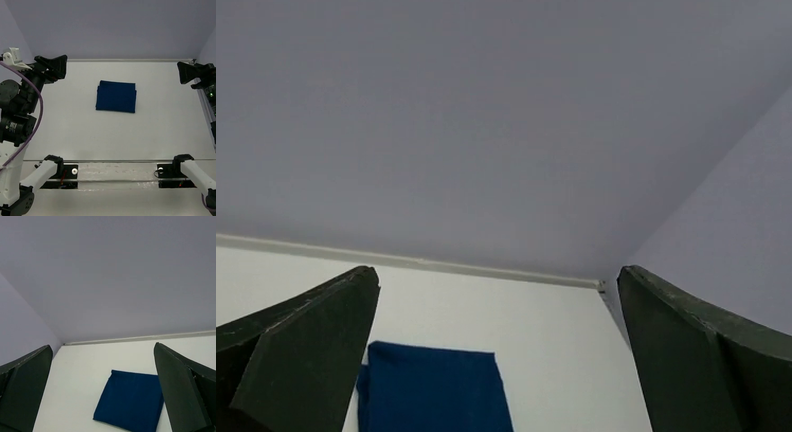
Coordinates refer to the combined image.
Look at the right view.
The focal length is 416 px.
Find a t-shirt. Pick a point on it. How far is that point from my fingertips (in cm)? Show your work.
Where the fingertips would meet: at (496, 273), depth ≈ 14.9 cm
T-shirt: at (436, 413), depth ≈ 63.1 cm
Forward = object depth − fingertip depth = 63.1 − 14.9 = 48.2 cm
Right of the fingertips ≈ -11.1 cm
Down from the fingertips ≈ 26.7 cm
Distance = √(forward² + right² + down²) = √(48.2² + (-11.1)² + 26.7²) = 56.2 cm
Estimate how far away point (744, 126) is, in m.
0.87
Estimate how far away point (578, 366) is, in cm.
86.6
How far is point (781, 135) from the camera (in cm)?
83.0
